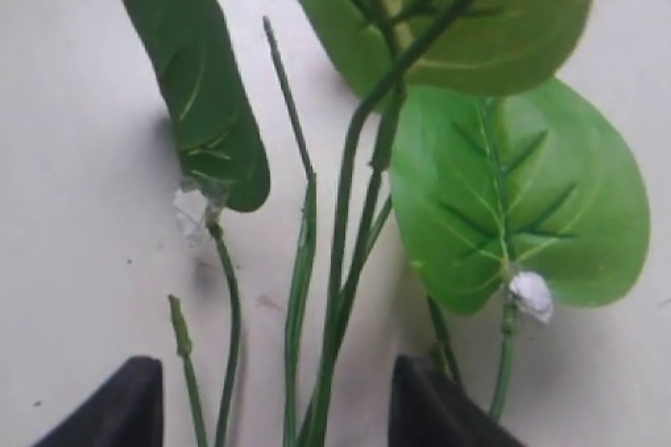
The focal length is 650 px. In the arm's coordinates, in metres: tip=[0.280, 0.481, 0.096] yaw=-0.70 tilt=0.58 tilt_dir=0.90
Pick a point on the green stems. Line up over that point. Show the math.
Green stems: pixel (318, 375)
Where the gripper would land: (280, 389)
Error right in the picture ~ 0.013 m
Error up in the picture ~ 0.005 m
Picture right, in the arm's axes = (cos(yaw), sin(yaw)) = (cos(-0.70), sin(-0.70)) = (0.765, -0.644)
Picture up, in the arm's axes = (-sin(yaw), cos(yaw)) = (0.644, 0.765)
Move = error right * picture right + error up * picture up = 0.013 * (0.765, -0.644) + 0.005 * (0.644, 0.765) = (0.013, -0.005) m
Target = tip + move = (0.280, 0.481) + (0.013, -0.005) = (0.293, 0.476) m
Length of the move = sqrt(0.013**2 + (-0.005)**2) = 0.014 m
Already lined up (within 0.02 m)? 0.014 < 0.02, so yes
